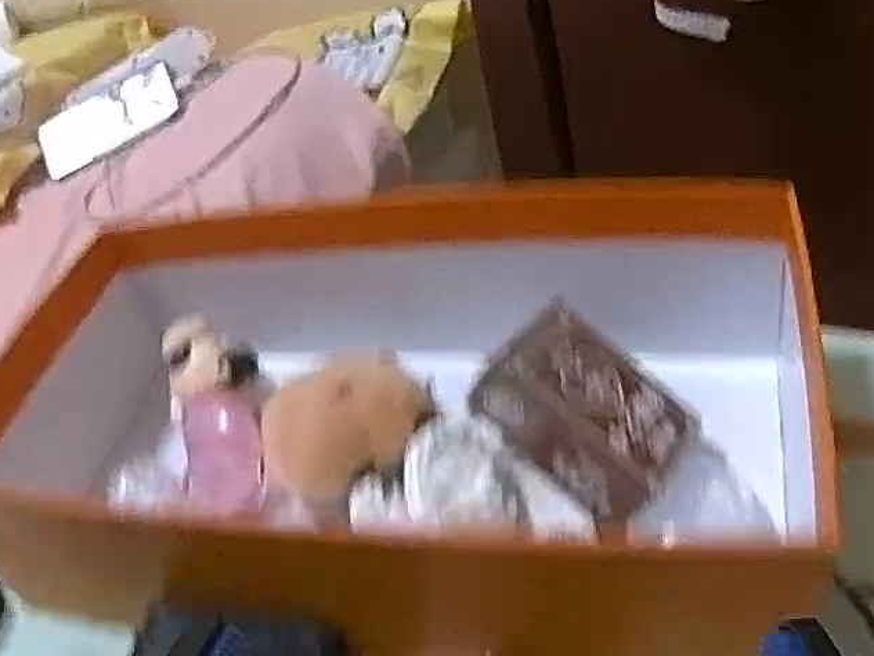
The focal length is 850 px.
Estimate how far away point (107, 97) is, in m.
0.769
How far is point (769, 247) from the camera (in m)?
0.235
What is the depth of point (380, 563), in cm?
16.6
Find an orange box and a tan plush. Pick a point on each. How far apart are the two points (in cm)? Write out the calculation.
Orange box: pixel (690, 273), depth ≈ 24.8 cm
Tan plush: pixel (336, 422), depth ≈ 23.7 cm
Gap in the image plane ≈ 11.2 cm
Depth gap = 24.8 − 23.7 = 1.1 cm
Straight-line distance = √(gap in the image plane² + depth gap²) = √(11.2² + 1.1²) = 11.3 cm
